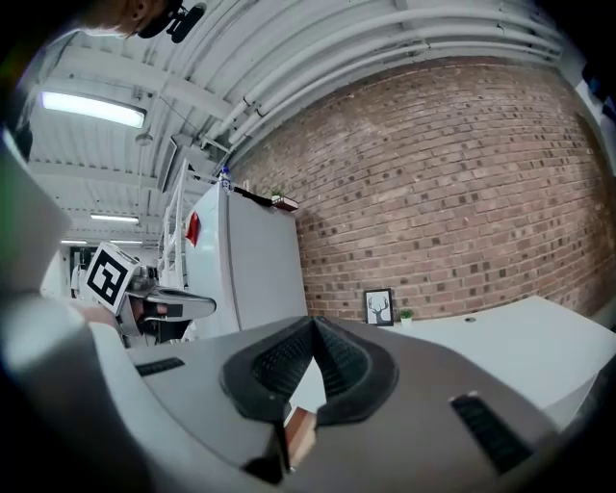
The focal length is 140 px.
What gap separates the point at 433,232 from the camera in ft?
2.031

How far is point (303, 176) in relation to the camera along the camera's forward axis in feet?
3.404

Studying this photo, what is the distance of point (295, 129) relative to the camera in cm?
109.6

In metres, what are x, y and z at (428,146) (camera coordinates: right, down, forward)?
(0.651, -0.561, 0.600)

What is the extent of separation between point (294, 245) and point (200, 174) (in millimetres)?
954

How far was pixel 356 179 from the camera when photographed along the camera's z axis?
0.830 metres

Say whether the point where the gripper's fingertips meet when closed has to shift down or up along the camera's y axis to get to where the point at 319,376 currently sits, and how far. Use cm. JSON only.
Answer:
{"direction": "down", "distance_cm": 40.4}

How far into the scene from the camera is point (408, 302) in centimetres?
67.4

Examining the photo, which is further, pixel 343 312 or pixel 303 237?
pixel 303 237

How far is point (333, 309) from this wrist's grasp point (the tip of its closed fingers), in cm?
88.1

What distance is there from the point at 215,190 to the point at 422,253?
1.013 meters

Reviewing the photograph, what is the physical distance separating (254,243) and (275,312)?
360 millimetres

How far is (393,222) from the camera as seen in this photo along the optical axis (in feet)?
2.384

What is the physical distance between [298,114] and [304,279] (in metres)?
1.475

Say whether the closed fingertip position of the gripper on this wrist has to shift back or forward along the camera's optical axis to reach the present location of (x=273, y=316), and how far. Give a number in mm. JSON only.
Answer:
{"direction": "forward", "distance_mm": 564}

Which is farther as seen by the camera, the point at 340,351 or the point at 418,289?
the point at 418,289

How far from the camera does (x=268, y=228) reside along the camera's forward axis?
748mm

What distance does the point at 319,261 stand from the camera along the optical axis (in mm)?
960

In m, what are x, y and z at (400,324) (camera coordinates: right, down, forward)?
(0.466, 0.414, 0.657)

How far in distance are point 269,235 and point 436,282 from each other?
90.0 centimetres

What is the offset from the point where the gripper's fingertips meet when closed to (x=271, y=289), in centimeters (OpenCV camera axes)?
(-19.8, 16.1, 59.0)

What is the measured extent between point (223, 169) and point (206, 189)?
55.8 centimetres

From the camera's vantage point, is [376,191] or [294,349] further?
[376,191]

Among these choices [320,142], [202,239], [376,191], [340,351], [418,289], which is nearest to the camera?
[340,351]

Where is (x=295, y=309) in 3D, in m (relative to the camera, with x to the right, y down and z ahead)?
(-0.108, 0.376, 0.825)

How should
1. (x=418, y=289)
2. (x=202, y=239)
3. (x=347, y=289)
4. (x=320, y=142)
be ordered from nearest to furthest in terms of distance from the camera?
1. (x=202, y=239)
2. (x=418, y=289)
3. (x=347, y=289)
4. (x=320, y=142)

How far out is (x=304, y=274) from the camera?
101.7 centimetres
